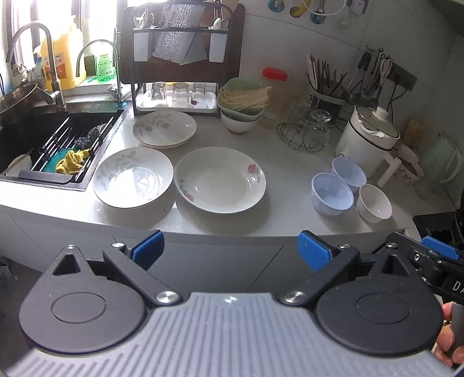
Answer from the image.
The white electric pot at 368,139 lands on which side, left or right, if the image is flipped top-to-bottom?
Right.

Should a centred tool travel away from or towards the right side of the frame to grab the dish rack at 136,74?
Away from.

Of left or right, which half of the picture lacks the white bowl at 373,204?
Left.

